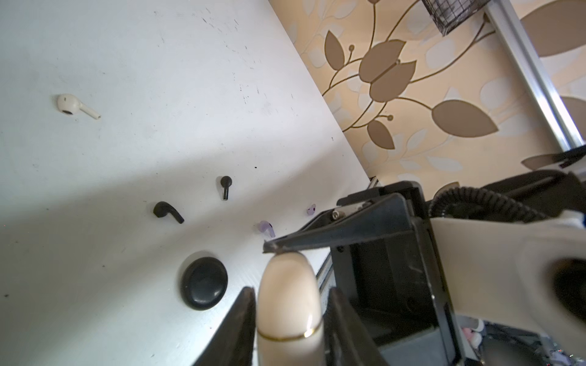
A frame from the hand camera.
**what's the x/y/z offset of the white earbud from the fingertips in millimetres? camera axes: x forward, y right, z down**
(108, -214, -122)

